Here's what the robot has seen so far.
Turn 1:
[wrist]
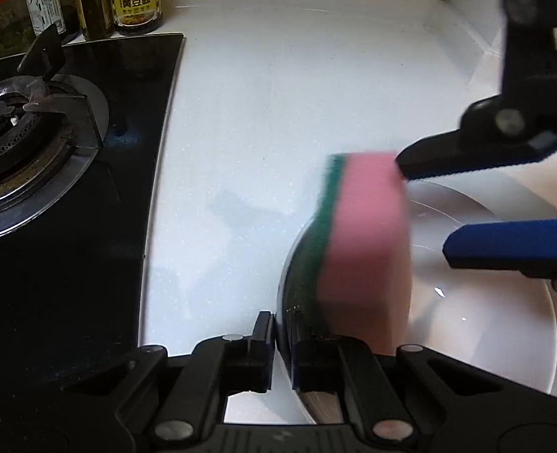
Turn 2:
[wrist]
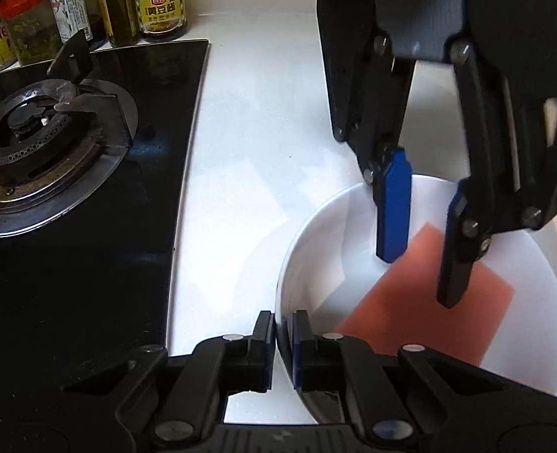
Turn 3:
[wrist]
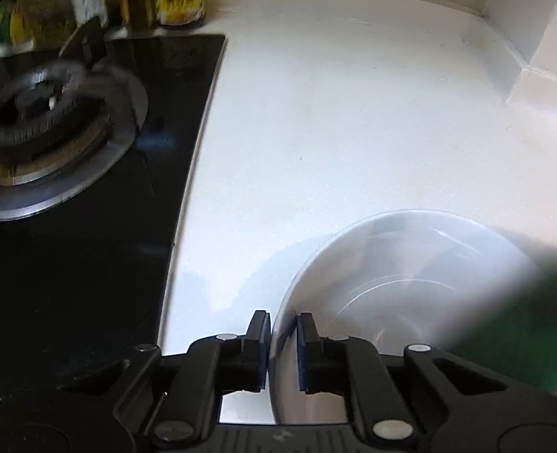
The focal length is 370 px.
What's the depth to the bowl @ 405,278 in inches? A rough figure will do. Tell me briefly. Maybe 8 inches.
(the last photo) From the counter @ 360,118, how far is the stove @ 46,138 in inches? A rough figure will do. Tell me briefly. Best guess: 11 inches.
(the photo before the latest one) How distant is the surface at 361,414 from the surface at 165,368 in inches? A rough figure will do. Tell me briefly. About 2 inches, straight-line.
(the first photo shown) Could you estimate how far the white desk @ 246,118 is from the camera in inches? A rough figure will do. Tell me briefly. About 13 inches.
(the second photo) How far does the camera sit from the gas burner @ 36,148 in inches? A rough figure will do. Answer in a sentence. Its depth is about 10 inches.
